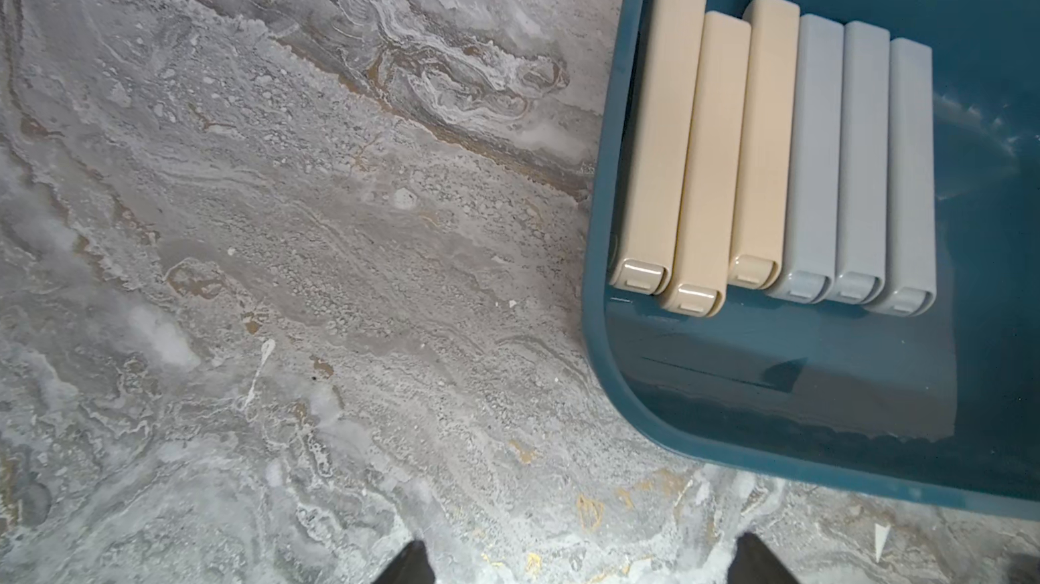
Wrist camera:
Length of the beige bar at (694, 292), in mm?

141 mm

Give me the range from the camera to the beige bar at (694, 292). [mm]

204 mm

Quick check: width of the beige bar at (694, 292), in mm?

25 mm

